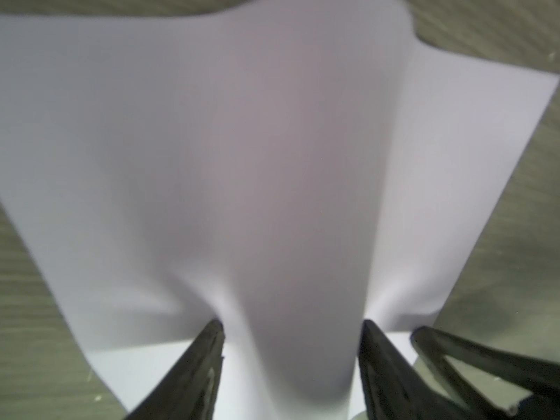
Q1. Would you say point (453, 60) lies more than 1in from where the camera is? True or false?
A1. true

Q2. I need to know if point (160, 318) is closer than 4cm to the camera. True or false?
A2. false

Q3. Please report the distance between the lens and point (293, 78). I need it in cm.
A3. It's roughly 6.1cm from the lens.

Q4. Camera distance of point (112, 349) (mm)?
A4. Somewhere near 91mm.

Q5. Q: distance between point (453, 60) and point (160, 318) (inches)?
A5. About 5.0in.

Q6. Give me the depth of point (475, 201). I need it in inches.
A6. It's 3.8in away.

